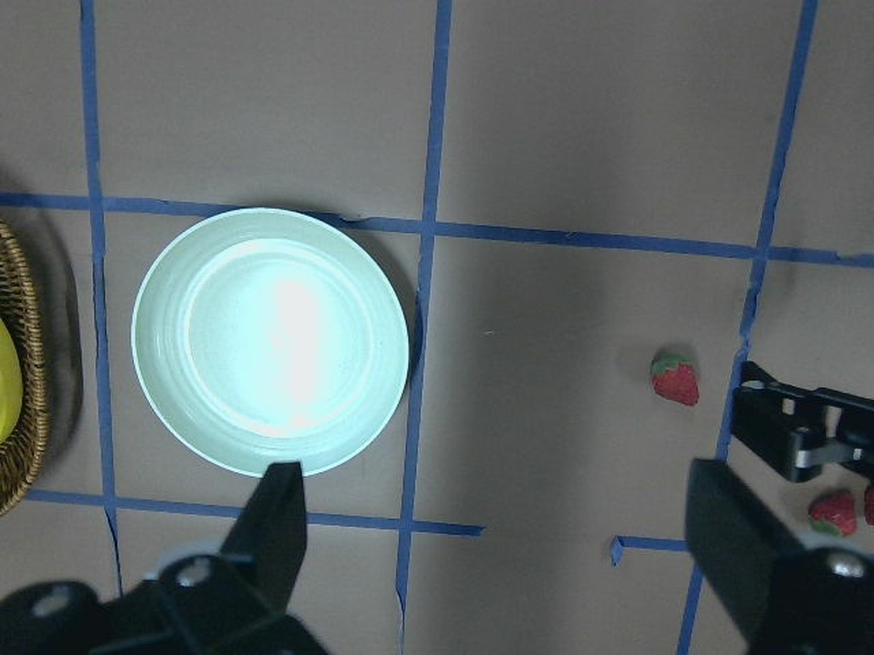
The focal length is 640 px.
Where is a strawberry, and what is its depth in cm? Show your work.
Location: (672, 371)
Edge pixels: (670, 353), (677, 402)
Span in pixels = √((677 − 670)² + (402 − 353)²) = 49 px
True span ≈ 3.5 cm
Distance = focal length × true span / span in pixels = 640 × 3.5 / 49 = 45.7 cm
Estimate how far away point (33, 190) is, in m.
0.451
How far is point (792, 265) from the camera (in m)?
0.455
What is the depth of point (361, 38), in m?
0.425
